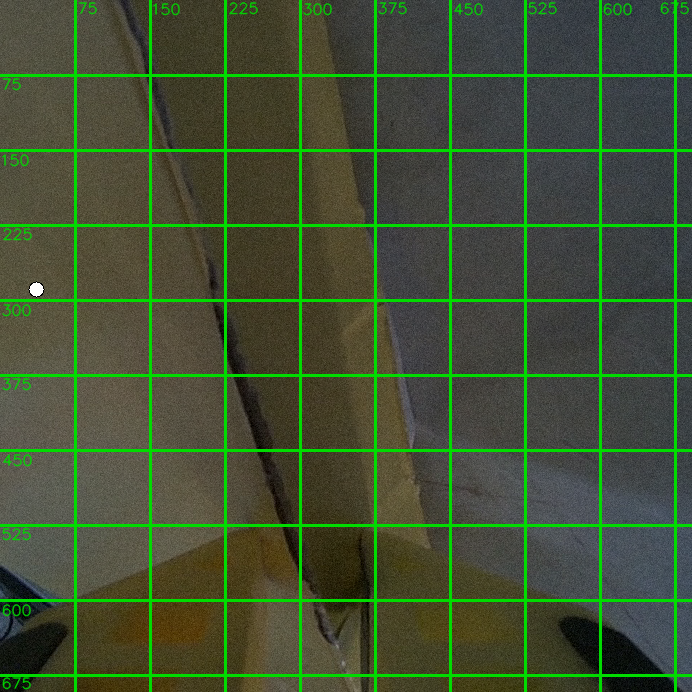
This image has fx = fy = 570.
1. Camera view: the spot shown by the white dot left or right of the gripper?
left
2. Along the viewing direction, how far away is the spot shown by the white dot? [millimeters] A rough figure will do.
123
